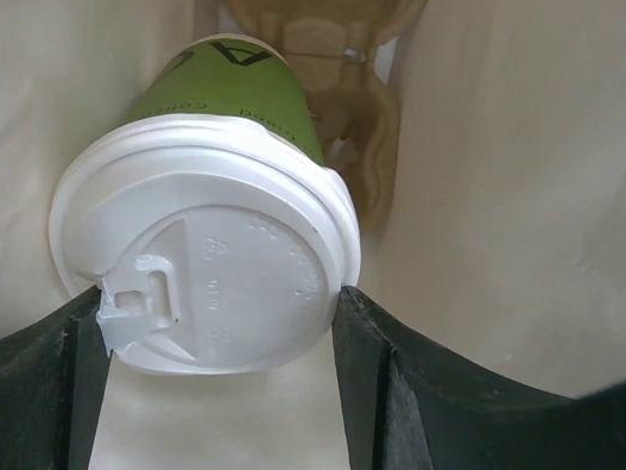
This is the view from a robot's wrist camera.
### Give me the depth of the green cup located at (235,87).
5.8 inches

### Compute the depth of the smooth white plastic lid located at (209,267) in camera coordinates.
5.3 inches

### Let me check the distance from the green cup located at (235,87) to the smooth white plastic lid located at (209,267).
2.1 inches

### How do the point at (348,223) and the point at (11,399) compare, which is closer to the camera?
The point at (11,399)

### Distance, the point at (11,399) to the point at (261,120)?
3.4 inches

